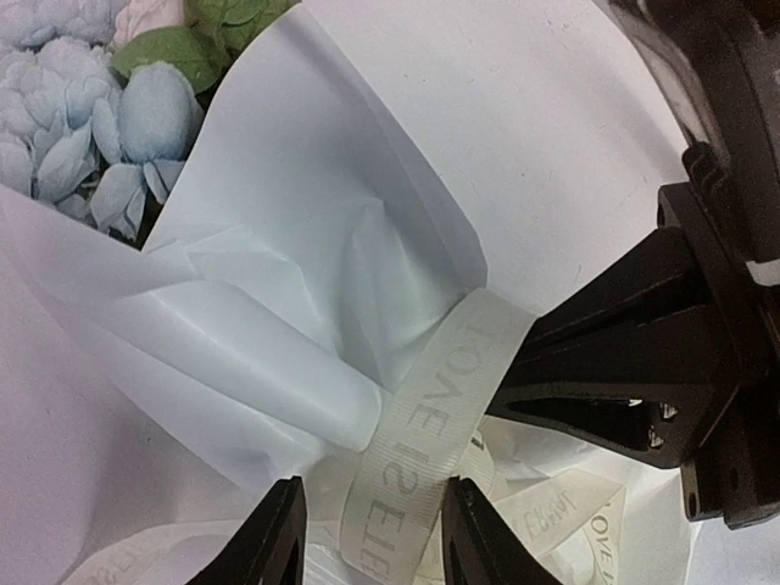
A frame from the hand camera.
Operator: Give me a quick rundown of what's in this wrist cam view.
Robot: Black gripper parts reach in from the right and bottom edges around a pale ribbon with raised lettering on it. Behind it is a lot of folded white wrapping, with more lettered ribbon near the bottom. Pale blue flowers and some green leaves show in the top left corner.
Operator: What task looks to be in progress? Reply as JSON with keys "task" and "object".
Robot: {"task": "handling the ribbon on a wrapped bouquet", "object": "pale ribbon with raised lettering"}
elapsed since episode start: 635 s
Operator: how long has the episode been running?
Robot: The episode has been running for 635 s.
Operator: How would the gripper need to translate, in its own coordinates, for its tips to touch the ribbon located at (x=427, y=452)? [centimetres] No need to be exact.
Robot: right by 1 cm, then up by 1 cm, then forward by 1 cm
